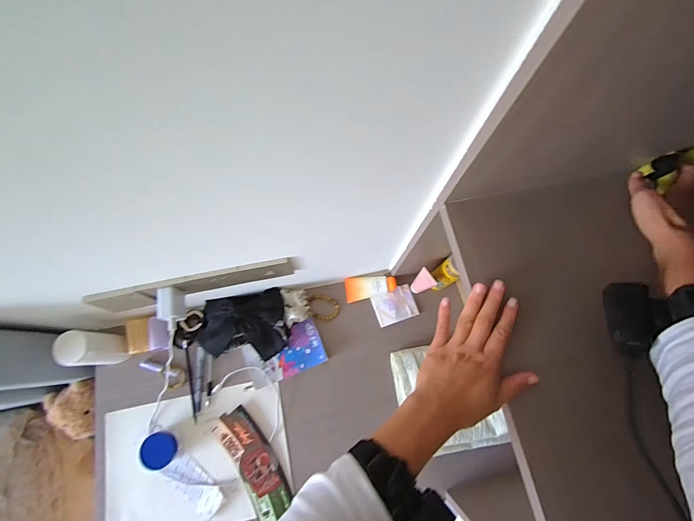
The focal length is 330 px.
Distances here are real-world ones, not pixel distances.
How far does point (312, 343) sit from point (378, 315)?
16.2 cm

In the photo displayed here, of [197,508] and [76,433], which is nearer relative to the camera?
[197,508]

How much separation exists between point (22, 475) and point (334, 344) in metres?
0.762

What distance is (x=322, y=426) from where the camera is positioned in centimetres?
70.8

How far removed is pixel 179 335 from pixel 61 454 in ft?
1.695

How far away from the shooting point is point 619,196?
16.35 inches

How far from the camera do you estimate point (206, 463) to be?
2.196ft

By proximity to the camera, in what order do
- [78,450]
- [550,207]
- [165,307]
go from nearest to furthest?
[550,207], [165,307], [78,450]

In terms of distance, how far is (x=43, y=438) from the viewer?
2.686ft

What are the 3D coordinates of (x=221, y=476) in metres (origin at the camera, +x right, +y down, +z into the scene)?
(-0.253, 0.437, 0.665)

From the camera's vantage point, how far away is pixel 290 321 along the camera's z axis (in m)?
0.713

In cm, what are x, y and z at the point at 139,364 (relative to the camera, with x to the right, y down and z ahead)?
(-43.9, 22.1, 69.7)

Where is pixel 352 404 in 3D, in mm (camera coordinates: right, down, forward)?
(13, 318, 726)

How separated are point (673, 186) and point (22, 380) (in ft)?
3.593

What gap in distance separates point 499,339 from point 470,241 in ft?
0.391

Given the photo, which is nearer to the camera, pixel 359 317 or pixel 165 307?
pixel 165 307

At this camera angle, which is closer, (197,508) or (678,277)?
(678,277)

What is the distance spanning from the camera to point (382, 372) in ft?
2.434

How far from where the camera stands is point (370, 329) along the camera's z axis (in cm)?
75.8

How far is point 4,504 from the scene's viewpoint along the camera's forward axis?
0.693 m

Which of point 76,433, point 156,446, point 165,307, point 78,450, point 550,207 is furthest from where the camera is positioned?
point 78,450

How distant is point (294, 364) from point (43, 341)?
473 mm

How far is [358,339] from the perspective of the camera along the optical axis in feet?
2.474
